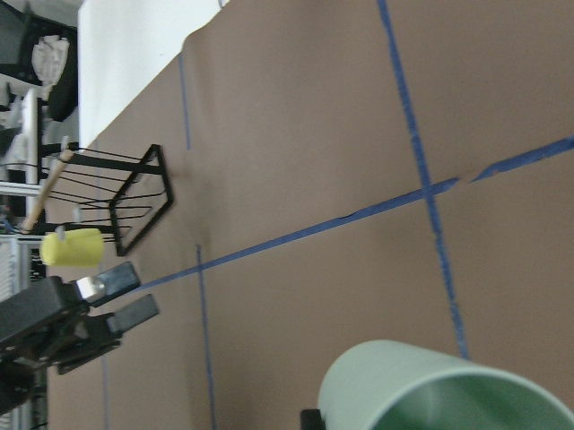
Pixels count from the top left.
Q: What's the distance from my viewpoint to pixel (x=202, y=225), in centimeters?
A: approx. 67.8 centimeters
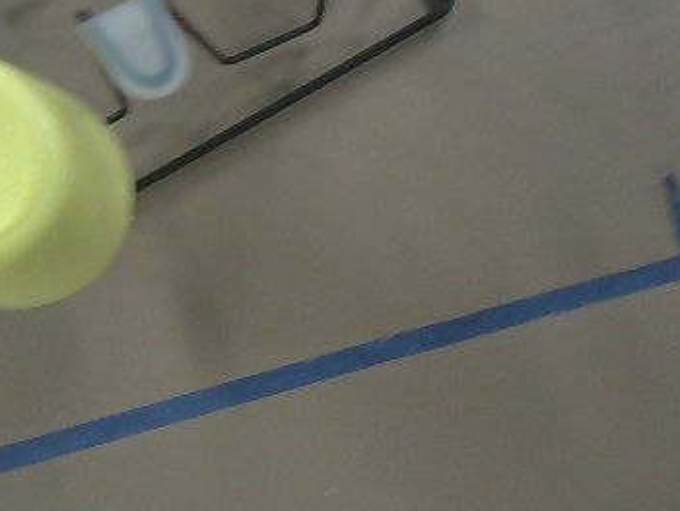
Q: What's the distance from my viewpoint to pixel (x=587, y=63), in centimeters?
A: approx. 38.8 centimeters
